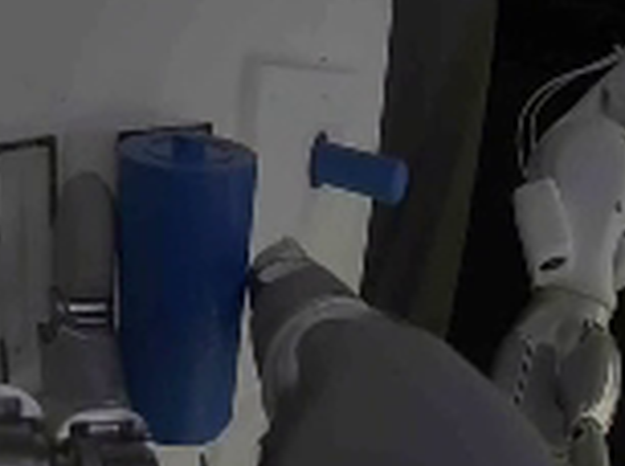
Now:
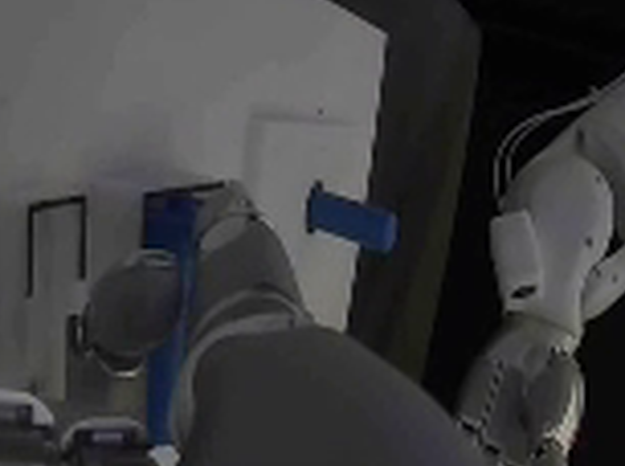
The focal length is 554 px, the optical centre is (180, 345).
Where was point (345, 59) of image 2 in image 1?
[351, 7]
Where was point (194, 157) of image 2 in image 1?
[182, 103]
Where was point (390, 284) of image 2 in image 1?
[408, 243]
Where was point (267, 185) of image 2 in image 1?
[265, 133]
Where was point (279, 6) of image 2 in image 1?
out of view
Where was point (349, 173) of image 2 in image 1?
[356, 123]
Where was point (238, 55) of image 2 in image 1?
out of view
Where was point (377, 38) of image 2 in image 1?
out of view
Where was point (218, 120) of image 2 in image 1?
[208, 64]
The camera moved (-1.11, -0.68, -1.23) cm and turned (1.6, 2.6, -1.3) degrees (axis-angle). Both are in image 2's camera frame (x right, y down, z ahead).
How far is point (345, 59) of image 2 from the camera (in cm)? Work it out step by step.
Match in image 1: (351, 7)
Lens distortion: too large to triangulate
Depth by eye ≈ 27.9 cm
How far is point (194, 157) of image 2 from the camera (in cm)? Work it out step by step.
Match in image 1: (182, 103)
Lens distortion: too large to triangulate
Depth by eye ≈ 19.6 cm
